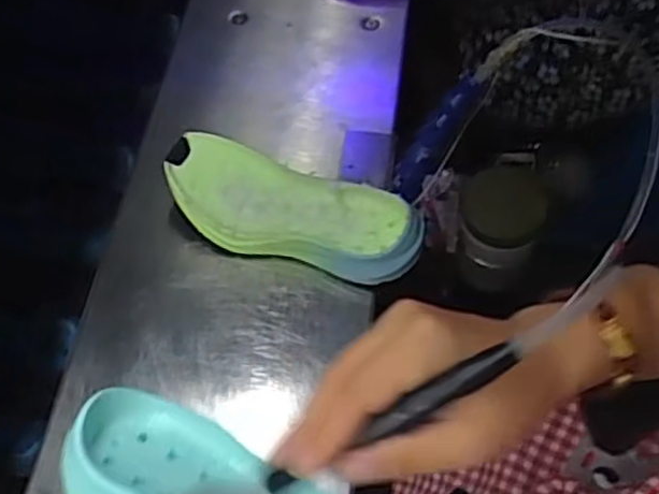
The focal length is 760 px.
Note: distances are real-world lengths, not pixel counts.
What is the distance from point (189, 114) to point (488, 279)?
33.4cm

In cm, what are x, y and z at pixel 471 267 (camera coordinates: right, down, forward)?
(13.6, 2.0, 74.1)

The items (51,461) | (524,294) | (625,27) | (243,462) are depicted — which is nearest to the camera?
(243,462)

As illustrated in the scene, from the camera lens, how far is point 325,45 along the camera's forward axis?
77.8cm

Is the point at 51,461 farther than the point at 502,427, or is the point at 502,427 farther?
the point at 51,461

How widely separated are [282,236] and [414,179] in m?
0.119

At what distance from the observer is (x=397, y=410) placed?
12.00 inches

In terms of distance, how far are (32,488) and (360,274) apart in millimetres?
298

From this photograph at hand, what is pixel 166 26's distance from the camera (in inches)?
35.54

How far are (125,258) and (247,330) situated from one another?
0.422 ft

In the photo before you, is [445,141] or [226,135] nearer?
[445,141]

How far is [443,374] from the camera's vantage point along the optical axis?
0.302 metres

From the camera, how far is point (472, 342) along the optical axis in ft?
0.987

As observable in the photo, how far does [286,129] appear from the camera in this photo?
725 millimetres

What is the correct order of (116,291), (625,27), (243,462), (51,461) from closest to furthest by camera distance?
(243,462), (51,461), (116,291), (625,27)

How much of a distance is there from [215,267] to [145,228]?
7.5 cm

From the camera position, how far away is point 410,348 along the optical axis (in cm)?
30.4

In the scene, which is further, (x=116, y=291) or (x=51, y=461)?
(x=116, y=291)

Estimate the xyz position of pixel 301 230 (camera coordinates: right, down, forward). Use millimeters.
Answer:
(-24, -14, 644)

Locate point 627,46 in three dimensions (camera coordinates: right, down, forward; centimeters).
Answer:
(36.2, -24.4, 93.3)

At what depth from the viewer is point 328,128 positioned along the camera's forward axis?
0.729 m

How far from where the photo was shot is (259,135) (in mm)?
718

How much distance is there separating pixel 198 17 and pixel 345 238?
31.7 centimetres
